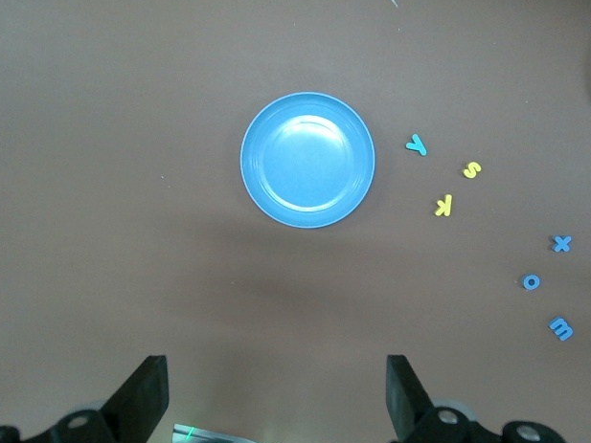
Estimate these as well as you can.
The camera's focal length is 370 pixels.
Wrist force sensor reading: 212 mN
i need the depth for the blue plate seen at <307, 161>
[cm]
=> Estimated at 56.1 centimetres.
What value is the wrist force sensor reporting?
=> The wrist force sensor is reporting 212 mN.
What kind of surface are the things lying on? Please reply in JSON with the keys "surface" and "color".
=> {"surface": "plain, smooth flat surface", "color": "greyish brown"}
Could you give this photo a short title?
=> Plate and scattered letters
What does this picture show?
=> A robot gripper's two dark fingers reach in over a surface with a blue plate and several small blue and yellow letter-shaped pieces.
Depth of pixel <511, 25> from the viewer? [cm]
=> I'd estimate 51.2 centimetres.
